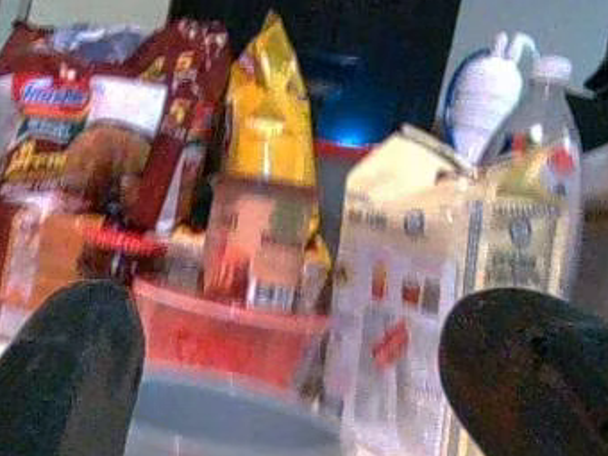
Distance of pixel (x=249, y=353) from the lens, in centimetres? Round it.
Approx. 41 cm.
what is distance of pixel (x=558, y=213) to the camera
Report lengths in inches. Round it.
Approx. 17 in.
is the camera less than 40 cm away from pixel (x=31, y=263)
No.
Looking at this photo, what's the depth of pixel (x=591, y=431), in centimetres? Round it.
Approx. 7 cm.
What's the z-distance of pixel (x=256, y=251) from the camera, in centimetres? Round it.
Approx. 42 cm.
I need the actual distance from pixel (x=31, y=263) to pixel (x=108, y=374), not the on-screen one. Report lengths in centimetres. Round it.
Approx. 50 cm.
